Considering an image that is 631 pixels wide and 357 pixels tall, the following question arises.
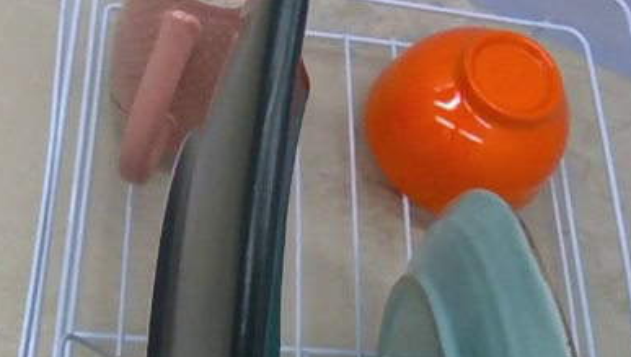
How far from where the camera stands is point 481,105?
0.37 meters

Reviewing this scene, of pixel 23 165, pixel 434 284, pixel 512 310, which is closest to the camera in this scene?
pixel 512 310

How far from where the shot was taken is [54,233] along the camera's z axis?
14.10 inches

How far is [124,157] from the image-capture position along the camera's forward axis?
307 mm

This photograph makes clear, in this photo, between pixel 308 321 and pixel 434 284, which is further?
pixel 308 321

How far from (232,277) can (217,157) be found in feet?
0.07

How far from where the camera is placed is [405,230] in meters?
0.42

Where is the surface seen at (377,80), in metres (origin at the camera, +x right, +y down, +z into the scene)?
(0.032, -0.053, 0.414)

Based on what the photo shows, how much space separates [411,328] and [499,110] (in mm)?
142

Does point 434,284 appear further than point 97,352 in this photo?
No

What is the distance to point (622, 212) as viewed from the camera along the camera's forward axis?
47.2 centimetres

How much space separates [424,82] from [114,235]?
179 mm

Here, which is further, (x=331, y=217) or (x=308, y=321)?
(x=331, y=217)

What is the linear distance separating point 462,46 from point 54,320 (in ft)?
0.82

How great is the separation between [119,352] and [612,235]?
306 mm

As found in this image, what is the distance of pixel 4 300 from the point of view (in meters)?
0.34

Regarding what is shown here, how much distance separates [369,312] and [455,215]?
0.15 meters

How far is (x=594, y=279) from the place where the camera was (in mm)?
445

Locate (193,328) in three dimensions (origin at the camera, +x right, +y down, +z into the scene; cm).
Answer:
(-1.7, 2.1, 9.5)

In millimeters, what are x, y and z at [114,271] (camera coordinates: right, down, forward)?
(-105, 48, 359)

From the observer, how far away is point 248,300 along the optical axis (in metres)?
0.08

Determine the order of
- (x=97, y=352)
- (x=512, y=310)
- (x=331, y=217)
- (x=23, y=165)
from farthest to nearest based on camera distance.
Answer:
(x=331, y=217) → (x=23, y=165) → (x=97, y=352) → (x=512, y=310)

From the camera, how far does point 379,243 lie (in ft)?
1.34
